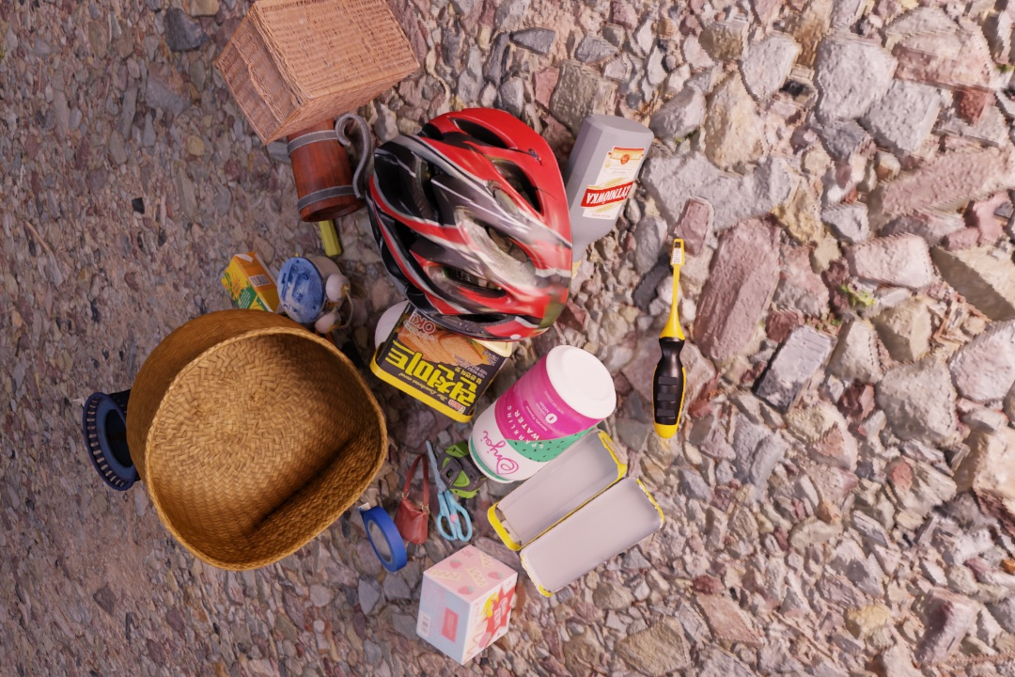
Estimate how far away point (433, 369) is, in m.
0.938
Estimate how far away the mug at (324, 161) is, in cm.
107.6
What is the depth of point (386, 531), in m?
1.161
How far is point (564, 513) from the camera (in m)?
0.958
